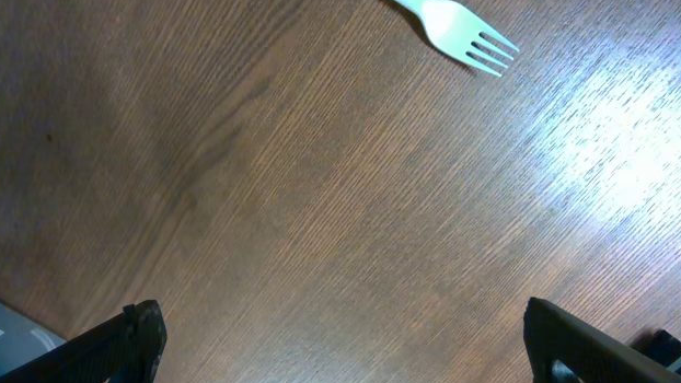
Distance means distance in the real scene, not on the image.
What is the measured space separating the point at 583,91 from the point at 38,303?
41.8 centimetres

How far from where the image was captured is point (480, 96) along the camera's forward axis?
218 mm

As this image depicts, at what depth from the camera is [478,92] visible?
0.217m

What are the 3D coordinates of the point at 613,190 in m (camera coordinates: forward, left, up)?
(0.229, -0.176, 0.000)

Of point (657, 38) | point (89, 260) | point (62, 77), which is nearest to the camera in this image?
point (657, 38)

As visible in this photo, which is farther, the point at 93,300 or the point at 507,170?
the point at 93,300

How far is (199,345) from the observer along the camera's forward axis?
0.911 ft

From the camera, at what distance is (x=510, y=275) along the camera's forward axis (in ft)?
0.816

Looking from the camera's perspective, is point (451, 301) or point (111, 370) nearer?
point (111, 370)

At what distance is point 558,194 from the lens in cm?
23.2

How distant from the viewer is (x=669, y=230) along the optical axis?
9.24 inches

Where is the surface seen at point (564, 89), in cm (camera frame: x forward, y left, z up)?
(21.5, -13.5, 6.2)

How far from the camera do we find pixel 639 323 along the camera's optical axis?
0.254 metres

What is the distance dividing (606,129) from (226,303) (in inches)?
11.13

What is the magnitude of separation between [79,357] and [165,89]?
0.198 meters

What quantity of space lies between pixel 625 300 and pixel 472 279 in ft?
0.354

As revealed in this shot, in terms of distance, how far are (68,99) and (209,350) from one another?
0.209m

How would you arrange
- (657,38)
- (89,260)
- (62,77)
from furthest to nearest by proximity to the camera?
(89,260), (62,77), (657,38)

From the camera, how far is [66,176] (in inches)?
9.68

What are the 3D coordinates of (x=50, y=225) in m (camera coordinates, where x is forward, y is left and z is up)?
(0.257, 0.214, -0.026)

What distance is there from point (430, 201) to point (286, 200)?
0.097 metres

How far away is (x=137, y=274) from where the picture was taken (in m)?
0.263

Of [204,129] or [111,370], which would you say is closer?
[111,370]
